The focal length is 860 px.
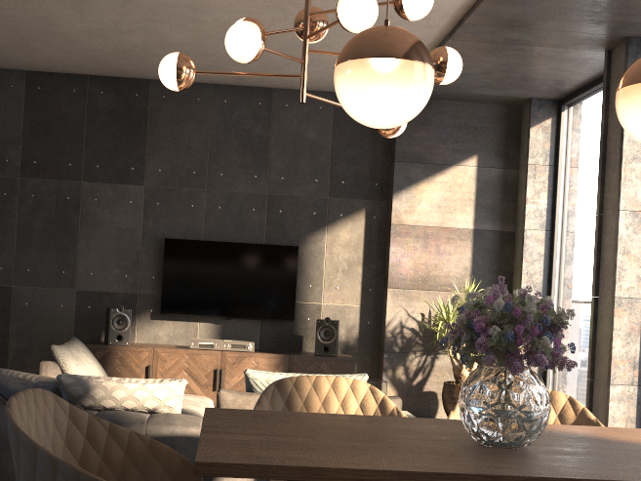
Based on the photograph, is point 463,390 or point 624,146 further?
point 624,146

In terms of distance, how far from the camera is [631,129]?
2.15 metres

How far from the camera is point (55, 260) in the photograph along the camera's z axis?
8.00 m

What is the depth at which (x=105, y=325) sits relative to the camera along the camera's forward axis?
25.3 ft

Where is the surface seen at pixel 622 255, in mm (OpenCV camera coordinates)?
(2080, 105, 6042)

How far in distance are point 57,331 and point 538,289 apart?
4476mm

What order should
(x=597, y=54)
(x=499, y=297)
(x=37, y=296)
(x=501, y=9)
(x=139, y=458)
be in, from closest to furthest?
(x=499, y=297) → (x=139, y=458) → (x=501, y=9) → (x=597, y=54) → (x=37, y=296)

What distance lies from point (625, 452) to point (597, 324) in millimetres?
4426

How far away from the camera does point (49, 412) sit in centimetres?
214

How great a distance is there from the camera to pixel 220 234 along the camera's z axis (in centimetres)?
819

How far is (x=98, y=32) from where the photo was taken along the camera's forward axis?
6.77 meters

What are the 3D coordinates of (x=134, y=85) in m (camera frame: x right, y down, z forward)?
(-1.77, -1.47, 8.18)

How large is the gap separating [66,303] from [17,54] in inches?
90.1

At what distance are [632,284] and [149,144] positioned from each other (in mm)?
4491

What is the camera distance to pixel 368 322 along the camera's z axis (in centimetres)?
829

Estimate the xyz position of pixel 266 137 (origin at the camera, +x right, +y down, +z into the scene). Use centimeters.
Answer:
(-52, -99, 828)

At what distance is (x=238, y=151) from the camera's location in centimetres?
825

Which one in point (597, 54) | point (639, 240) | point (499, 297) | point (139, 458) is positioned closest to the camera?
point (499, 297)

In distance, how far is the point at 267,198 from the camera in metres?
8.25

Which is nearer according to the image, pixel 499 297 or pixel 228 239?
pixel 499 297

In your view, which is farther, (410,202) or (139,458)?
(410,202)

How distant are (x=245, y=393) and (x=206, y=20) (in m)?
3.62

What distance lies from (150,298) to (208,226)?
87 cm
